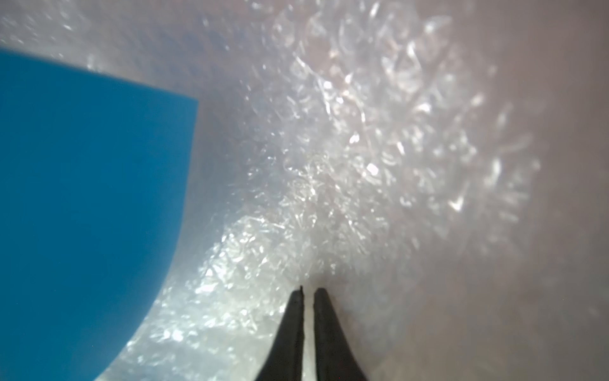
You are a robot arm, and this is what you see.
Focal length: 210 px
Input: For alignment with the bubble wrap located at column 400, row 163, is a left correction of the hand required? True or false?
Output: False.
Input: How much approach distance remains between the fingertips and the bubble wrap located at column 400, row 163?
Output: 0.7 inches.
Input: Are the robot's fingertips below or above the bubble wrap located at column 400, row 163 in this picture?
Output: Below.
